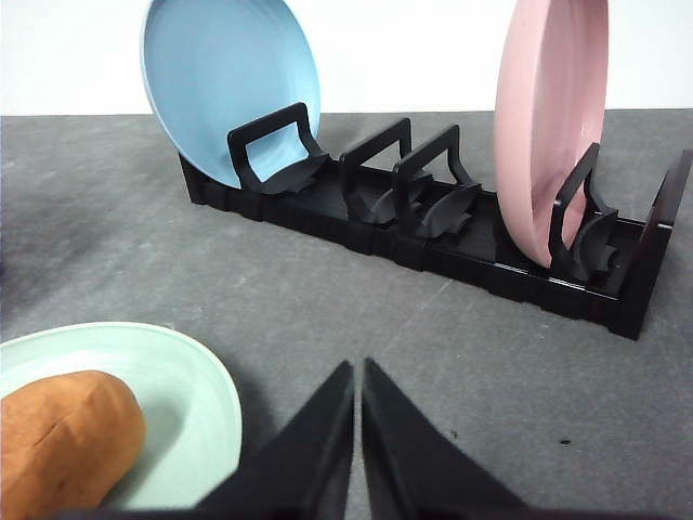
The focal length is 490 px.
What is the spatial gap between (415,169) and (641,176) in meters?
0.268

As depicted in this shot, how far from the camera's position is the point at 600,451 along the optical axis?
0.775 feet

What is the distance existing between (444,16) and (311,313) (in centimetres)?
48.3

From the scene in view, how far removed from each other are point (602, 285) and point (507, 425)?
135 millimetres

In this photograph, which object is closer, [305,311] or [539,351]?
[539,351]

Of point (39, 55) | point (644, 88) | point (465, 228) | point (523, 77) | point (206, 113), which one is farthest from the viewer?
point (39, 55)

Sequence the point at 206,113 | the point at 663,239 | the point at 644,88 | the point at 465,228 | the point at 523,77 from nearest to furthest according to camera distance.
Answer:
1. the point at 523,77
2. the point at 663,239
3. the point at 465,228
4. the point at 206,113
5. the point at 644,88

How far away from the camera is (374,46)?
0.666 m

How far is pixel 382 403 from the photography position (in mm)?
99

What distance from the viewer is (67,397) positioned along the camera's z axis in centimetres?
20.8

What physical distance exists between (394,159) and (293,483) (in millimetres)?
509

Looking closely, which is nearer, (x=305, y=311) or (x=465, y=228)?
(x=305, y=311)

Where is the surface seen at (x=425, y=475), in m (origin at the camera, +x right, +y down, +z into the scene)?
(0.010, 0.033, 0.074)

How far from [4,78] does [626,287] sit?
91.5cm

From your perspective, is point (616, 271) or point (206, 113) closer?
point (616, 271)

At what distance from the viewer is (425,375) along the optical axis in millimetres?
282

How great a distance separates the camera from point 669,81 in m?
0.633

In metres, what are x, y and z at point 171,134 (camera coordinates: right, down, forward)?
(-0.150, -0.101, 0.401)

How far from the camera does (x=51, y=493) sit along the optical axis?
188 millimetres

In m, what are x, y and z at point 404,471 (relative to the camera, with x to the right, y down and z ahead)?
(0.007, 0.033, 0.075)

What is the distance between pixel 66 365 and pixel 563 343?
0.295m

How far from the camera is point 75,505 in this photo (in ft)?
0.655

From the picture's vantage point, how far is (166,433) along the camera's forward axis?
10.00 inches
